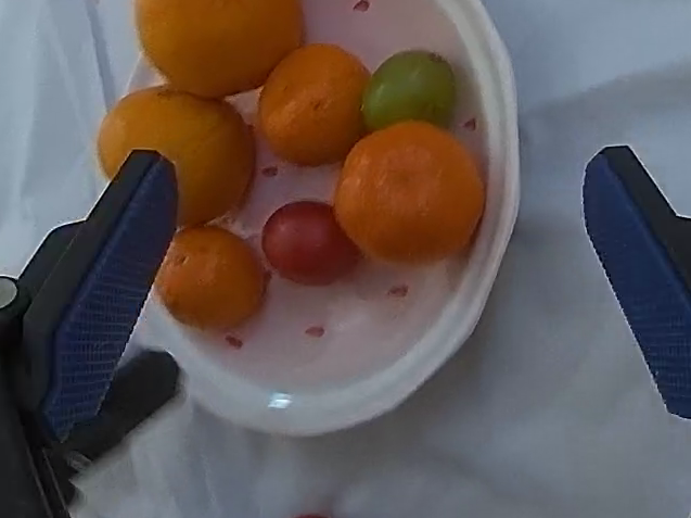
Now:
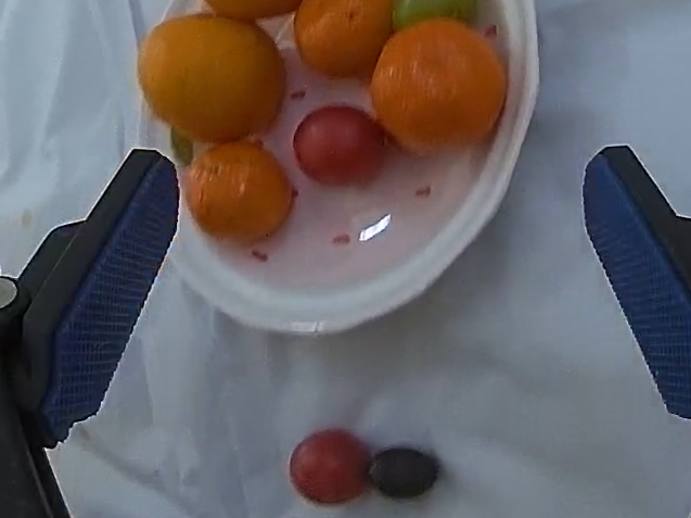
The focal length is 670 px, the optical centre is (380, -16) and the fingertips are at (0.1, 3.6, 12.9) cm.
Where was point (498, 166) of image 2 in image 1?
[476, 280]
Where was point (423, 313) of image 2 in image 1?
[399, 420]
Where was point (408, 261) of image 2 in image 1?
[380, 370]
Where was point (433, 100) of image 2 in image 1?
[402, 219]
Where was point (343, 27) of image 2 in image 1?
[309, 117]
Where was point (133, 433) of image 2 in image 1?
[120, 499]
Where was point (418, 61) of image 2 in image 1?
[384, 176]
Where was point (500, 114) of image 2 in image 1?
[478, 224]
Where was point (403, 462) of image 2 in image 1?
out of view
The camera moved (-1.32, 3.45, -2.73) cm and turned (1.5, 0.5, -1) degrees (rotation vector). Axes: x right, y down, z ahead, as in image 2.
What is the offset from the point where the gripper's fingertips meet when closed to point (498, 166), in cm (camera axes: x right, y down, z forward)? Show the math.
In image 1: (476, 280)
Lens distortion: too large to triangulate
Depth ≈ 20.4 cm
Right of the camera ≈ 3.7 cm
Down from the camera ≈ 5.8 cm
Offset = (right, down, depth) - fingertips = (3.7, 5.8, 20.4) - (0.1, 3.6, 12.9) = (3.6, 2.2, 7.5) cm
Between the fingers? no
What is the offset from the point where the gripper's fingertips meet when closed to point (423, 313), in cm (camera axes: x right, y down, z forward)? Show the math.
In image 1: (399, 420)
Lens distortion: too large to triangulate
Depth ≈ 21.7 cm
Right of the camera ≈ 1.5 cm
Down from the camera ≈ 11.7 cm
Offset = (right, down, depth) - fingertips = (1.5, 11.7, 21.7) - (0.1, 3.6, 12.9) = (1.4, 8.1, 8.8) cm
Between the fingers? no
